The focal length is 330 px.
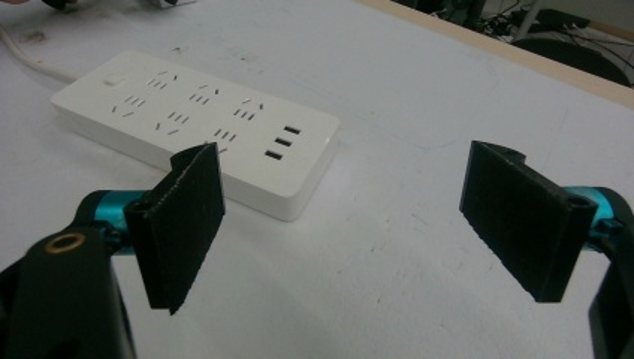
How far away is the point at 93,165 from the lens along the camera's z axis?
246mm

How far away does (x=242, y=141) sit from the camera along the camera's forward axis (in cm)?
22.7

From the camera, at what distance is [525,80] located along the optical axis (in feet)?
1.103

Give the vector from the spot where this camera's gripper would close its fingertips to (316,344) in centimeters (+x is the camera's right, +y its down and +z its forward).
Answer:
(-0.9, 8.0, 6.0)

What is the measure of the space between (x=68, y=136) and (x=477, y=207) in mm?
304

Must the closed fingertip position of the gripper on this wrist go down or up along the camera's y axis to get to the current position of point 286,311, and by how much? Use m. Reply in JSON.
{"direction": "down", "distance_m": 0.066}

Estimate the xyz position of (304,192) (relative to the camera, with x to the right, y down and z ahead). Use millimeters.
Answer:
(-7, 8, 212)

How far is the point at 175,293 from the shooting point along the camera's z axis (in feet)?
0.262

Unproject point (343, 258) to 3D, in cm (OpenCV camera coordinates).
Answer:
(1.7, 4.9, 20.5)

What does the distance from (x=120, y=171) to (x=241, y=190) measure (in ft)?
0.339

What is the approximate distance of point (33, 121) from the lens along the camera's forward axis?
27.3 cm

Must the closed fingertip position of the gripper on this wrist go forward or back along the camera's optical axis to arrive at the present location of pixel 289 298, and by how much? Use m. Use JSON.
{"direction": "forward", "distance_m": 0.076}

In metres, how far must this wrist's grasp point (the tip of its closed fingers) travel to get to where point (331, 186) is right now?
0.130

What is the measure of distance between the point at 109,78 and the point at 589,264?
378 millimetres

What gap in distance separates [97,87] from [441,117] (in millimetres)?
294

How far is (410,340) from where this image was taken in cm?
17.6

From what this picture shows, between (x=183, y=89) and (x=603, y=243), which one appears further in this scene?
(x=183, y=89)

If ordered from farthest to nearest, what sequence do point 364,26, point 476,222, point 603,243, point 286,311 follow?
point 364,26 > point 286,311 > point 476,222 > point 603,243

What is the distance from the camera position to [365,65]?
1.133ft

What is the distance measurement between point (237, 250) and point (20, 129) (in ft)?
0.730

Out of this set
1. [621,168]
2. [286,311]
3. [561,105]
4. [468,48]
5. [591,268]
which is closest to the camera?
[286,311]

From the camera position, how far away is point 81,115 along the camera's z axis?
0.241 meters

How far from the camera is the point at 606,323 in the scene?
6.3 cm

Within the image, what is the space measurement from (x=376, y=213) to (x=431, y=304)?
0.068 m

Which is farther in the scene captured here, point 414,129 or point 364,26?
point 364,26

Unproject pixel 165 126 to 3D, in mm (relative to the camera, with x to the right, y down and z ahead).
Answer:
(-109, -39, 234)

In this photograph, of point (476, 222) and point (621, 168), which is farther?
point (621, 168)
